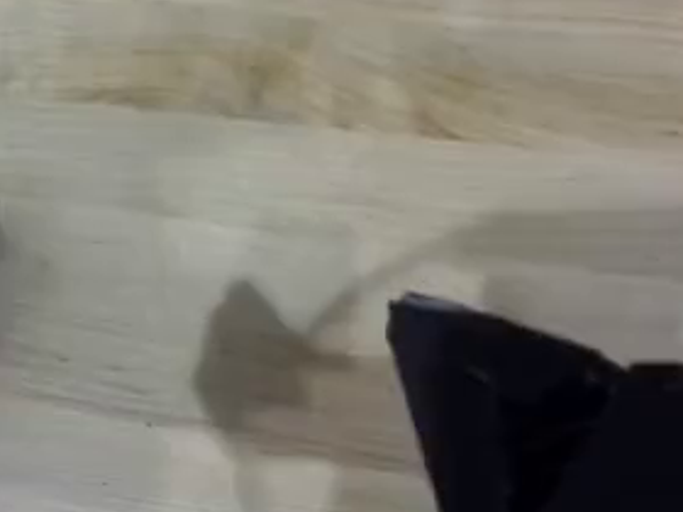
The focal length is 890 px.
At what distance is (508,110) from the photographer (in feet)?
1.23

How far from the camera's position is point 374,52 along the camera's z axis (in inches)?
14.89

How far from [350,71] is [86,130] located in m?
0.12

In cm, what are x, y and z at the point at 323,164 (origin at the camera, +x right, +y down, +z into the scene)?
(-0.8, -3.8, 37.8)

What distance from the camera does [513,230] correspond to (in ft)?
1.22

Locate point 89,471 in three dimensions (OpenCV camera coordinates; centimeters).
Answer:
(-11.0, 9.5, 37.8)

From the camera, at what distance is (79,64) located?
0.39m

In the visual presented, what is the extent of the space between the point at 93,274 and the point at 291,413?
105 millimetres

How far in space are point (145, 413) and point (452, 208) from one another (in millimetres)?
155

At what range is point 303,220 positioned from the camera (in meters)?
0.38

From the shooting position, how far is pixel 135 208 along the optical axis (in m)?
0.38

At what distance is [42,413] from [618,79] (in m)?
0.28

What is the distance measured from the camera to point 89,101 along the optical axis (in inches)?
15.19

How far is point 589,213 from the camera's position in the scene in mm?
370

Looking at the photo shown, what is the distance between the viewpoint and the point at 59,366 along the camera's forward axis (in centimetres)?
38.1

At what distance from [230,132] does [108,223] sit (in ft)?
0.22

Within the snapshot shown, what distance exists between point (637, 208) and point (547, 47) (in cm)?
7.2

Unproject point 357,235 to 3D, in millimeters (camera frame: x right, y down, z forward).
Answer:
(6, -9, 375)
